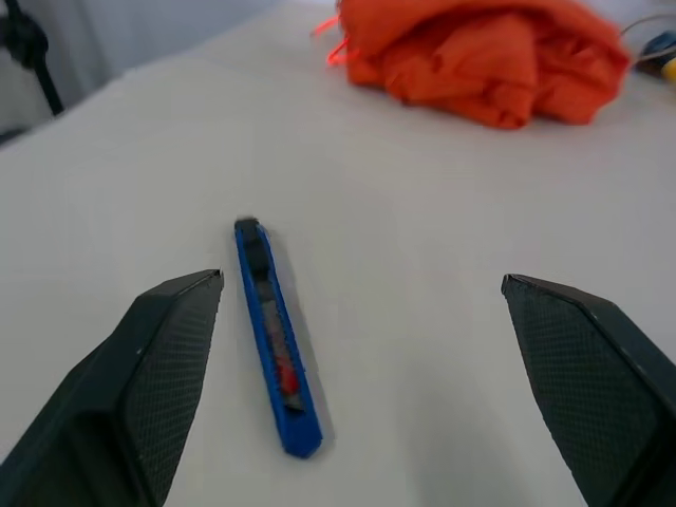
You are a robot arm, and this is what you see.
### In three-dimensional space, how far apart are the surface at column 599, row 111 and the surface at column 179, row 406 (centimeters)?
It's about 40 centimeters.

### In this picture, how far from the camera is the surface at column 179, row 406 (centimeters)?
It's roughly 7 centimeters from the lens.

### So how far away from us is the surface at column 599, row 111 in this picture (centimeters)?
Looks like 35 centimeters.

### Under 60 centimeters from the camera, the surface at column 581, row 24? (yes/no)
Yes.

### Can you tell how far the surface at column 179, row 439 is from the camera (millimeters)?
Depth: 76 millimeters.

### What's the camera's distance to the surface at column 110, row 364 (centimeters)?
Maybe 6 centimeters.

